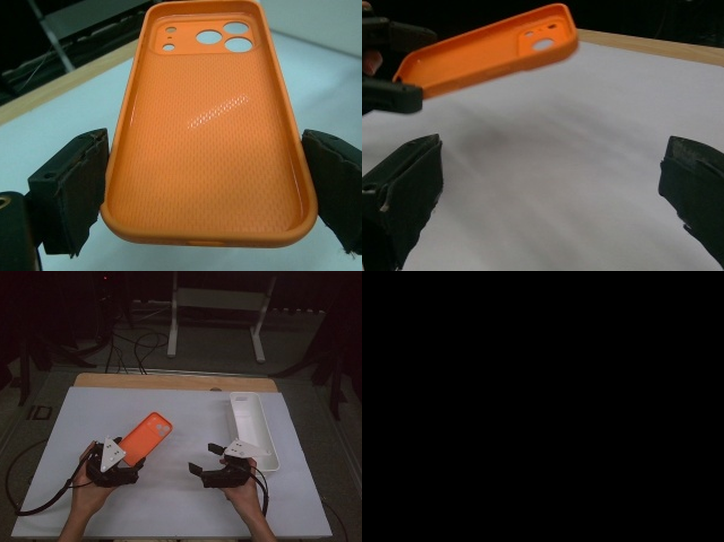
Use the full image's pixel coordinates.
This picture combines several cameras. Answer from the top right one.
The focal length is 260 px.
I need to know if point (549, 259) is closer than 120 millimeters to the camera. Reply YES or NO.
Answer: NO
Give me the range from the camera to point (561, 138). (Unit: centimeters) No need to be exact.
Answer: Looks like 31 centimeters.
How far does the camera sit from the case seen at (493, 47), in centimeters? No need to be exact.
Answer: About 23 centimeters from the camera.
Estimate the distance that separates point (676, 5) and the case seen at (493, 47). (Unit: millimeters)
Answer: Looks like 1504 millimeters.
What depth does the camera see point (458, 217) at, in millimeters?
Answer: The camera is 245 millimeters from point (458, 217).
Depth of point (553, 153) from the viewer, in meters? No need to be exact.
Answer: About 0.29 meters from the camera.
